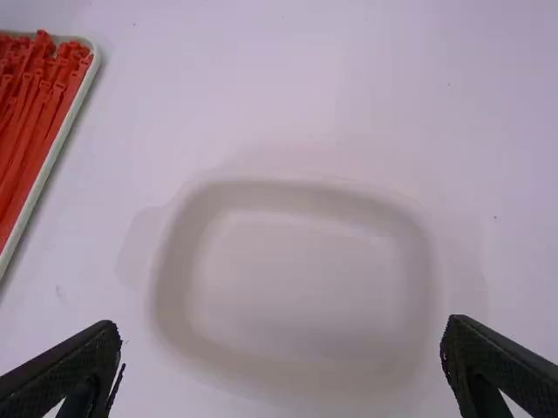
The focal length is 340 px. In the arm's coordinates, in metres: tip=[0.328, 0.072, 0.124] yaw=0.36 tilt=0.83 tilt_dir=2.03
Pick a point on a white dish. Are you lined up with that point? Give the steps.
White dish: pixel (296, 194)
Spot straight below the gripper: (306, 342)
Error right in the picture ≈ -0.004 m
Error up in the picture ≈ 0.104 m
Picture right, in the arm's axes = (cos(yaw), sin(yaw)) = (cos(0.36), sin(0.36)) = (0.936, 0.352)
Picture up, in the arm's axes = (-sin(yaw), cos(yaw)) = (-0.352, 0.936)
Move = error right * picture right + error up * picture up = -0.004 * (0.936, 0.352) + 0.104 * (-0.352, 0.936) = (-0.040, 0.096) m
Target = tip + move = (0.328, 0.072) + (-0.040, 0.096) = (0.288, 0.168) m
Distance to move = sqrt((-0.040)^2 + 0.096^2) = 0.104 m
Lined up (within 0.02 m)? 0.104 >= 0.02, so no
